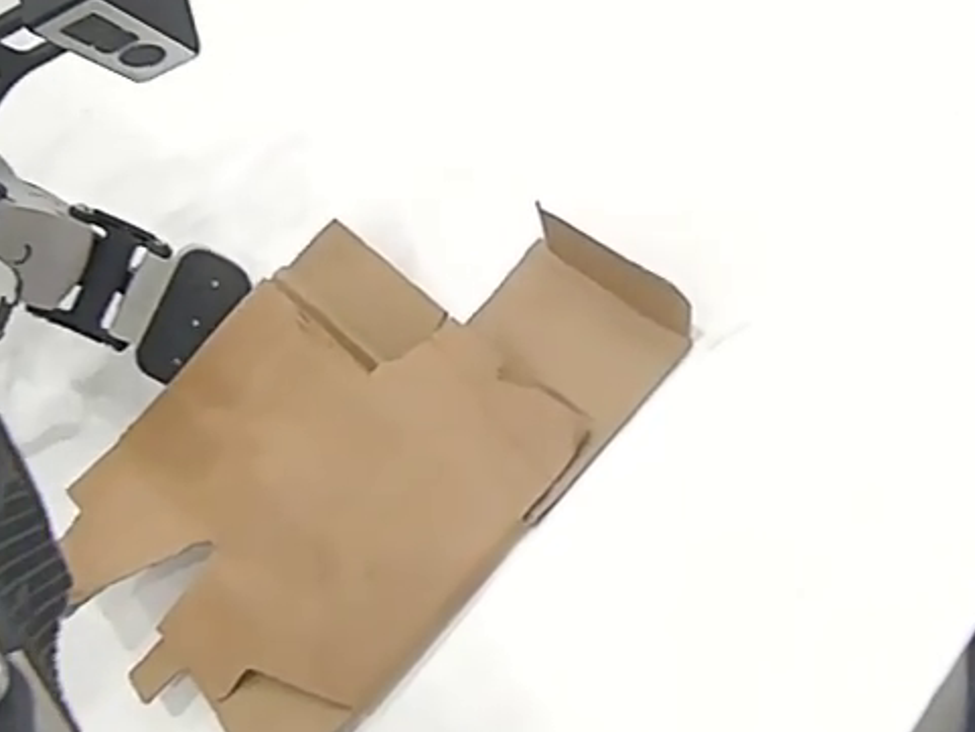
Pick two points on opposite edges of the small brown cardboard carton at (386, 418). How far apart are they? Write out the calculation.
Physical span ≈ 22.3 cm
Edge pixels: (138, 692), (563, 224)
Span in the image = √((563 − 138)² + (692 − 224)²) = 632 px
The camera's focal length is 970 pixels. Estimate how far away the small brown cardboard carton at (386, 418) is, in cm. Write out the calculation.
Distance = focal length × physical span / span in the image = 970 × 22.3 / 632 = 34.2 cm
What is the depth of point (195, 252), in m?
0.403
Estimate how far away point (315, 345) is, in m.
0.362
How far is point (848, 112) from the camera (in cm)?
33.1
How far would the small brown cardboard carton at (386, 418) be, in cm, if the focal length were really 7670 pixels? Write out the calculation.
Distance = focal length × physical span / span in the image = 7670 × 22.3 / 632 = 270.6 cm
